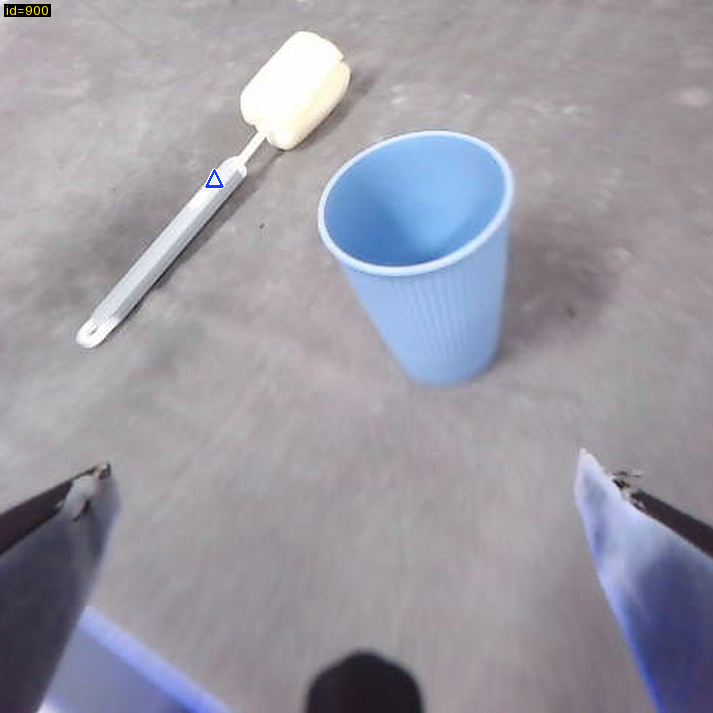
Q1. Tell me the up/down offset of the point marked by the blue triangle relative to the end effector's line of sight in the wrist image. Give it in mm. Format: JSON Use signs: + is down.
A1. {"down_mm": -17}

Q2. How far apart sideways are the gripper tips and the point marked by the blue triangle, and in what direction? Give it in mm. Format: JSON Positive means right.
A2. {"right_mm": -96}

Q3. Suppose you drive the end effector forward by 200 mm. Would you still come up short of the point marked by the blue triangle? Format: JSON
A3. {"answer": true}

